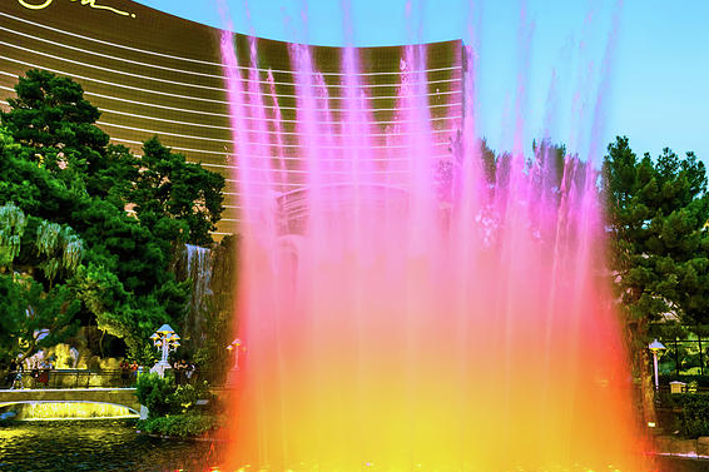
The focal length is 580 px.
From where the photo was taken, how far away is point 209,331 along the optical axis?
1482 inches

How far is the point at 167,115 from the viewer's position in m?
76.3

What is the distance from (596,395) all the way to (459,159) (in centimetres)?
838

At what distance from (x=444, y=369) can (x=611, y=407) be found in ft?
24.8

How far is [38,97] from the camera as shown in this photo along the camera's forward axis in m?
38.8

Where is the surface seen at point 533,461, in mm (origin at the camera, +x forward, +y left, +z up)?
(11678, -3772, -4766)

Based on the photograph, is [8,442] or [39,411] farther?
[39,411]

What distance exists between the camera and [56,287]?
28.7 metres

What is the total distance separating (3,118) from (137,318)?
17450 millimetres

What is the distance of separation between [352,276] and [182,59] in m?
73.0

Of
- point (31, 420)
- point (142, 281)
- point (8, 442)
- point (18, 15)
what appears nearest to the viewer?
point (8, 442)

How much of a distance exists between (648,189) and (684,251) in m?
2.48

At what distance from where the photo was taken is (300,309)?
15.2m

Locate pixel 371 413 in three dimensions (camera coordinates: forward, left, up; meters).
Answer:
(12.73, -0.41, -3.94)

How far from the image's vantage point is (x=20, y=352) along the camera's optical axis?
27.6m

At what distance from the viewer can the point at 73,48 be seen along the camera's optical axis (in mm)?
73540

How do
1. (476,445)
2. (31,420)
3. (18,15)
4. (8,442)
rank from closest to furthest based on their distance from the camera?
(476,445)
(8,442)
(31,420)
(18,15)

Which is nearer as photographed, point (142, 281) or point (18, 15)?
point (142, 281)

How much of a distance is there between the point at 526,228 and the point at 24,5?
76981 mm

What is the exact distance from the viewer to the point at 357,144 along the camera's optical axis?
1508 centimetres

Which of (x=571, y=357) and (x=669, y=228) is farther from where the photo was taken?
(x=669, y=228)

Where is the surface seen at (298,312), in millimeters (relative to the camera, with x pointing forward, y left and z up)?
(15148, 1368, -1977)

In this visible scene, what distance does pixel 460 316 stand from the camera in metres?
13.4
